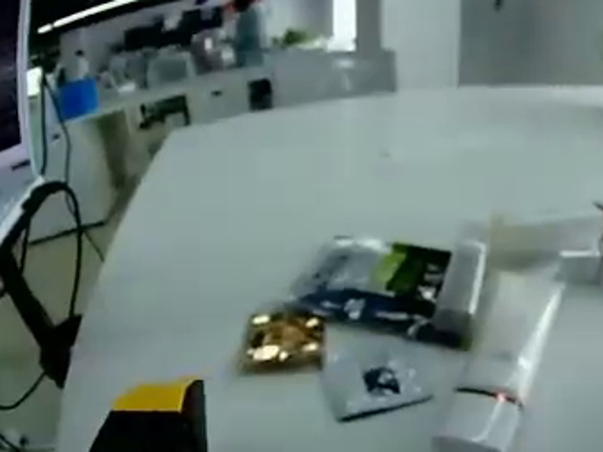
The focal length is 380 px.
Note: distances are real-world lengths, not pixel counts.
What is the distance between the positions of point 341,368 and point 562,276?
0.21 meters

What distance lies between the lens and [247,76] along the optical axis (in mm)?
2204

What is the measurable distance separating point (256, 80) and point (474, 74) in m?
2.04

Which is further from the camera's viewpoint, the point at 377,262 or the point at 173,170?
the point at 173,170

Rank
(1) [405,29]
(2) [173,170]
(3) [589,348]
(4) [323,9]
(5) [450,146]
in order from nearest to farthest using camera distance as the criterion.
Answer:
(3) [589,348] < (5) [450,146] < (2) [173,170] < (1) [405,29] < (4) [323,9]

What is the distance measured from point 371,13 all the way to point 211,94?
136.0 centimetres

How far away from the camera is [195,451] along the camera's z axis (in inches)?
3.21

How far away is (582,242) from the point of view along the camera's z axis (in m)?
0.29

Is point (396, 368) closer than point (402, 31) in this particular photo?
Yes

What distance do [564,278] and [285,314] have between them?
0.793 feet

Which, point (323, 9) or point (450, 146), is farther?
point (323, 9)

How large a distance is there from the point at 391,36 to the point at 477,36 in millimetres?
977

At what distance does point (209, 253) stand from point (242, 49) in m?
3.61

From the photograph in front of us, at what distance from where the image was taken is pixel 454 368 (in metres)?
0.23

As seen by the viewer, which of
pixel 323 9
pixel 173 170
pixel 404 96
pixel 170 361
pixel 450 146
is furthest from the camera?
pixel 323 9

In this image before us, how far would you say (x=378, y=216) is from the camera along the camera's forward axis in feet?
1.41

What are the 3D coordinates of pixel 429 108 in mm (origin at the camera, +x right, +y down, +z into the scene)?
(318, -303, 906)

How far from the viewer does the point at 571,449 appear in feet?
0.48

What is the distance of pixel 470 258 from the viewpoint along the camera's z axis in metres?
0.28

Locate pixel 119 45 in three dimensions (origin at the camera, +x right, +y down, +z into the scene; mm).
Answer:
(-2619, -2295, 4329)

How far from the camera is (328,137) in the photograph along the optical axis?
2.490 ft

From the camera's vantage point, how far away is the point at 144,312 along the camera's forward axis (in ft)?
1.11

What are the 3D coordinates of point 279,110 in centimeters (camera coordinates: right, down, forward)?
(-7.4, -33.5, 109.5)
